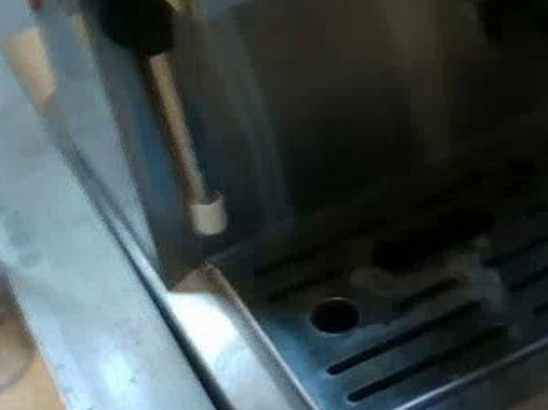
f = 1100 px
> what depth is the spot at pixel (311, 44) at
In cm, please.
42.5 cm
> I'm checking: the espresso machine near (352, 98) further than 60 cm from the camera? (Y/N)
N
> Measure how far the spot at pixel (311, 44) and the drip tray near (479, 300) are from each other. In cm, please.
11.6 cm
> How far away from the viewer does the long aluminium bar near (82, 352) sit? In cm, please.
43.4 cm
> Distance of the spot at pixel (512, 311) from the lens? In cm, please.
41.1 cm
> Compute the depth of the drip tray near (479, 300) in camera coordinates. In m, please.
0.418 m
